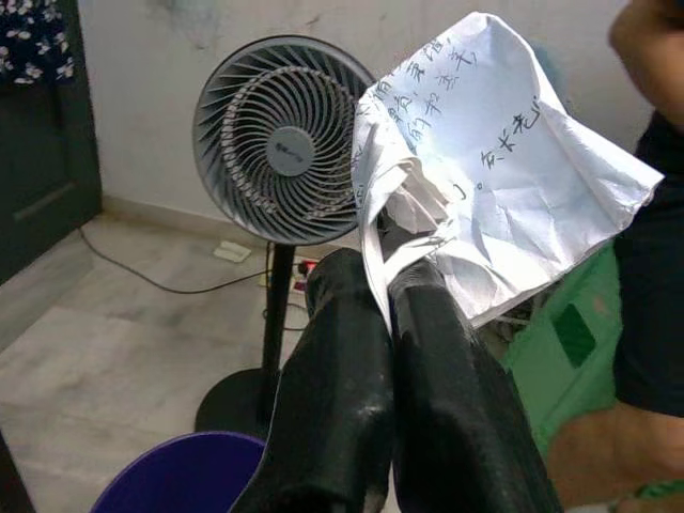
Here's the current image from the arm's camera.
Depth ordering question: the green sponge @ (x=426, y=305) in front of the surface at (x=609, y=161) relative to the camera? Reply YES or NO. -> Not visible
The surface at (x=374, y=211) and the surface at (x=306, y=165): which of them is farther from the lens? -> The surface at (x=306, y=165)
